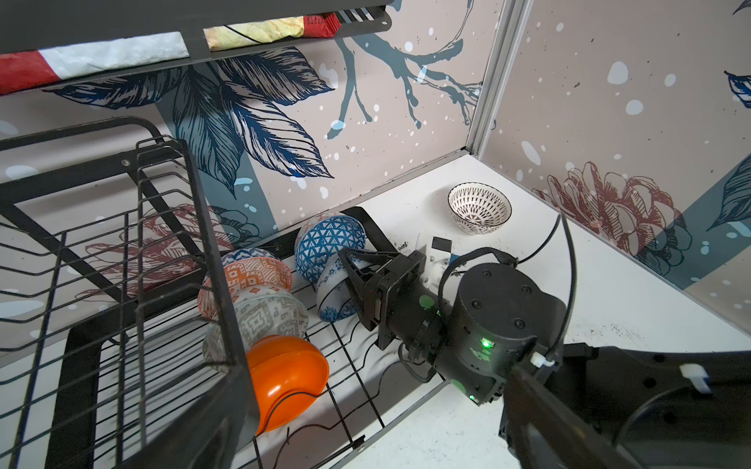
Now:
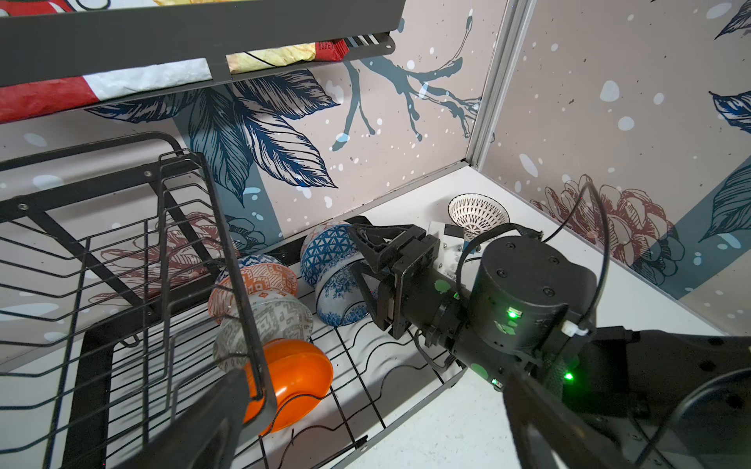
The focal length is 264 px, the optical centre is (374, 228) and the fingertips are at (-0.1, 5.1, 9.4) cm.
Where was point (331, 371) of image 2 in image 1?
[326, 368]
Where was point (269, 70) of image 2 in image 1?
[254, 48]
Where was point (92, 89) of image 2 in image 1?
[50, 66]
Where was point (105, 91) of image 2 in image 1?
[66, 69]
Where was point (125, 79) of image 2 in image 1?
[88, 55]
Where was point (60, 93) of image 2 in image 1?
[14, 71]
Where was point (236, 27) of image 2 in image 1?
out of view
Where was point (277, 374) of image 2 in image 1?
[271, 372]
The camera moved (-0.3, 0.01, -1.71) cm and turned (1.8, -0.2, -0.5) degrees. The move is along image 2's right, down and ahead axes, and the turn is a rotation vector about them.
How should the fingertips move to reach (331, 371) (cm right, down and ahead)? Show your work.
In image 1: (326, 368)
Lens distortion: small
Without the rotation = (326, 368) rotated by (-1.8, 0.2, 0.5) degrees = (325, 378)
Disparity in y = 378 − 371 = 7 px, too small to triangulate
Depth by eye ≈ 31.5 cm
Right of the camera ≈ -5.1 cm
Down from the camera ≈ 15.9 cm
Offset = (right, down, depth) − fingertips = (-5.1, 15.9, 31.5) − (-0.1, 5.1, 9.4) = (-5.0, 10.8, 22.1) cm
Between the fingers? no
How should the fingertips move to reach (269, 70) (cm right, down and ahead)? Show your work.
In image 1: (254, 48)
Lens distortion: small
Without the rotation = (254, 48) rotated by (-1.8, 0.2, 0.5) degrees = (259, 59)
Disparity in y = 59 − 70 = -11 px
Pixels from centre = 59 − 228 = -169 px
Depth = (focal length × move down − pixels from centre × move ahead) / disparity = (264 × 0.01 − (-169) × (-1.71)) / (-11) = (2.64 − 288.99) / (-11) = -286.35 / (-11) = 26.0 cm
Right of the camera ≈ -10.3 cm
Down from the camera ≈ -14.5 cm
Offset = (right, down, depth) − fingertips = (-10.3, -14.5, 26.0) − (-0.1, 5.1, 9.4) = (-10.2, -19.6, 16.6) cm
Between the fingers? no
